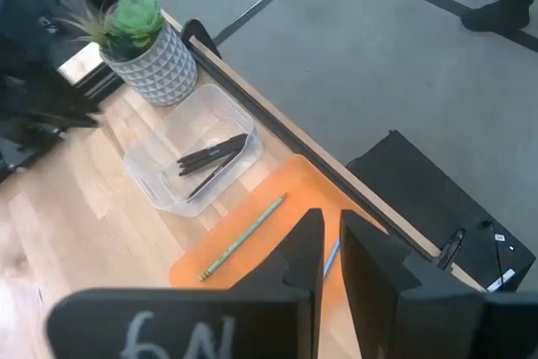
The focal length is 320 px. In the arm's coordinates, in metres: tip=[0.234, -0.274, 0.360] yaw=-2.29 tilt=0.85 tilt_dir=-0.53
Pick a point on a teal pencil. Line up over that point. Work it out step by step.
Teal pencil: at (270, 209)
Going straight down, the gripper lands at: (360, 314)
Offset right in the picture ≈ -0.127 m
Offset up in the picture ≈ 0.152 m
Picture right, in the arm's axes = (cos(yaw), sin(yaw)) = (cos(-2.29), sin(-2.29)) = (-0.659, -0.752)
Picture up, in the arm's axes = (-sin(yaw), cos(yaw)) = (0.752, -0.659)
Move = offset right * picture right + offset up * picture up = -0.127 * (-0.659, -0.752) + 0.152 * (0.752, -0.659) = (0.198, -0.005) m
Goal = tip + move = (0.234, -0.274) + (0.198, -0.005) = (0.432, -0.279) m
Length of the move = sqrt(0.198^2 + (-0.005)^2) = 0.198 m
Already lined up (within 0.02 m)? 0.198 >= 0.02, so no
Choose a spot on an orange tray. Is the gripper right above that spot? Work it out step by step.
Orange tray: at (296, 179)
Going straight down, the gripper lands at: (360, 314)
Offset right in the picture ≈ -0.083 m
Offset up in the picture ≈ 0.197 m
Picture right, in the arm's axes = (cos(yaw), sin(yaw)) = (cos(-2.29), sin(-2.29)) = (-0.659, -0.752)
Picture up, in the arm's axes = (-sin(yaw), cos(yaw)) = (0.752, -0.659)
Move = offset right * picture right + offset up * picture up = -0.083 * (-0.659, -0.752) + 0.197 * (0.752, -0.659) = (0.203, -0.067) m
Goal = tip + move = (0.234, -0.274) + (0.203, -0.067) = (0.437, -0.341) m
Length of the move = sqrt(0.203^2 + (-0.067)^2) = 0.214 m
Lined up (within 0.02 m)? 0.214 >= 0.02, so no
